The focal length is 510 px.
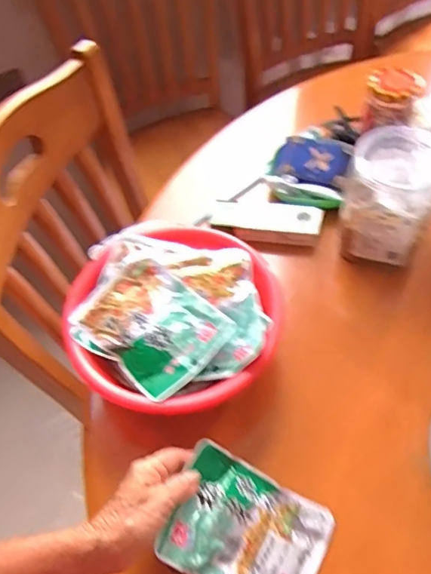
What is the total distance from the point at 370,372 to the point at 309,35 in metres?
1.19

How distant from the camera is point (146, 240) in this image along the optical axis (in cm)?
59.7

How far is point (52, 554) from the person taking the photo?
1.180 ft

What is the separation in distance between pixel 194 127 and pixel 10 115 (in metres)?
0.80

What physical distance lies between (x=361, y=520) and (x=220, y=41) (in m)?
1.23

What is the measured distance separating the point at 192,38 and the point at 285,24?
257mm

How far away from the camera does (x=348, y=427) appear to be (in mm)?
524

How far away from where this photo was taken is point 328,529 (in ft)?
1.51

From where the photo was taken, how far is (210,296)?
54.2cm

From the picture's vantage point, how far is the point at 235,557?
44.3cm

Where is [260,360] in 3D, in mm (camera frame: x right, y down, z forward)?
(43, 72, 489)

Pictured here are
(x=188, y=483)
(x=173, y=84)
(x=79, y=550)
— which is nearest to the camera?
(x=79, y=550)

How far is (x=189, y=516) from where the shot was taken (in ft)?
1.45

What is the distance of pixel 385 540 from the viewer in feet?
1.50

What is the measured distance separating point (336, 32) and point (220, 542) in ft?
4.77

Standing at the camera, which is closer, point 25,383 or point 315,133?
point 315,133

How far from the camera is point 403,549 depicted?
0.45 metres

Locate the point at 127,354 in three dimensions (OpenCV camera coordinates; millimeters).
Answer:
(-90, 71, 518)

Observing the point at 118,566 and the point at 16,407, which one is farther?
the point at 16,407

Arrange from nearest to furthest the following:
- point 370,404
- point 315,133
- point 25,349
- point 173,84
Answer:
point 370,404
point 25,349
point 315,133
point 173,84

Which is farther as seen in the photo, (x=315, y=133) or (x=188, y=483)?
(x=315, y=133)

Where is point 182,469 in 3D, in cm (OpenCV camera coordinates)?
(-3.1, 16.9, 45.8)

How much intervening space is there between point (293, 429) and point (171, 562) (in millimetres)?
184
